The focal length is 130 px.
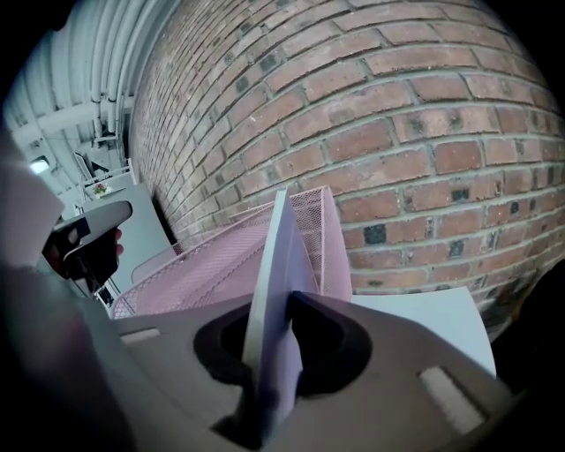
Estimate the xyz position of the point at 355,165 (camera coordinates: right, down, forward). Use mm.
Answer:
(125, -104, 201)

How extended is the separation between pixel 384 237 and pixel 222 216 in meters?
0.466

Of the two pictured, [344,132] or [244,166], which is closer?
[344,132]

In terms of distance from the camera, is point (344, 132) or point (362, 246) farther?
point (362, 246)

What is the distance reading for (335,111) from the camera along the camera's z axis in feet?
0.573

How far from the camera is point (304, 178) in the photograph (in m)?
0.256

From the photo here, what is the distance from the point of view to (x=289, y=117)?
0.214m

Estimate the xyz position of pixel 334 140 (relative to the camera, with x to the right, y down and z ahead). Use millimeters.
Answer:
(90, -147, 199)

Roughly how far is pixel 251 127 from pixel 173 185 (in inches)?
23.22

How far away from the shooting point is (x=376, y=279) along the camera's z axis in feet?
0.865

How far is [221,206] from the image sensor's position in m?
0.423

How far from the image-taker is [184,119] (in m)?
0.345

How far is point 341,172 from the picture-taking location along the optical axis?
0.217 meters

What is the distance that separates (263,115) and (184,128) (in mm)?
364

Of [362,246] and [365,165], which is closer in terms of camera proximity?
[365,165]

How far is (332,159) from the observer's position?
0.705 ft

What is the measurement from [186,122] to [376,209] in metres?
0.629
